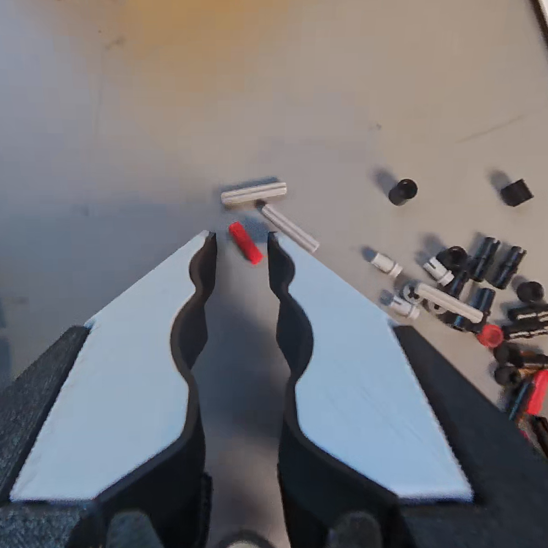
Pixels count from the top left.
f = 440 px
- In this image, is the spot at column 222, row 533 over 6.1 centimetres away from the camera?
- Yes.
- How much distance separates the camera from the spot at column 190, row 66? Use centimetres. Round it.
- Approximately 16 centimetres.
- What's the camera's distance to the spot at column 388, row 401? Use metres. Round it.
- Approximately 0.08 metres.
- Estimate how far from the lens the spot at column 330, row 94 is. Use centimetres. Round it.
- Around 17 centimetres.
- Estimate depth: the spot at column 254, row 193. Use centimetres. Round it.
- Somewhere near 16 centimetres.
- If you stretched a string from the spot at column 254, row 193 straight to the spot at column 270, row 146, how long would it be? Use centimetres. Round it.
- roughly 2 centimetres
